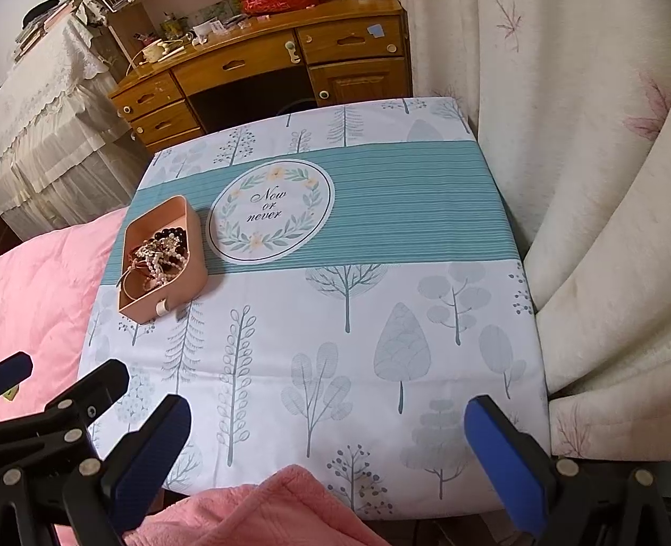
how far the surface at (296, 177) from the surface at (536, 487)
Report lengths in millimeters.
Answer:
~495 millimeters
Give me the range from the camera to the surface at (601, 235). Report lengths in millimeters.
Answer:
~185 millimeters
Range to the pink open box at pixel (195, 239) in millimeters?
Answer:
~438 millimeters
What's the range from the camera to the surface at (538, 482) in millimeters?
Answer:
~57 millimeters
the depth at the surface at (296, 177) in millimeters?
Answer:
~495 millimeters
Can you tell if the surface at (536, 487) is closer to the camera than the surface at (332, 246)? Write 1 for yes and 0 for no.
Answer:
1
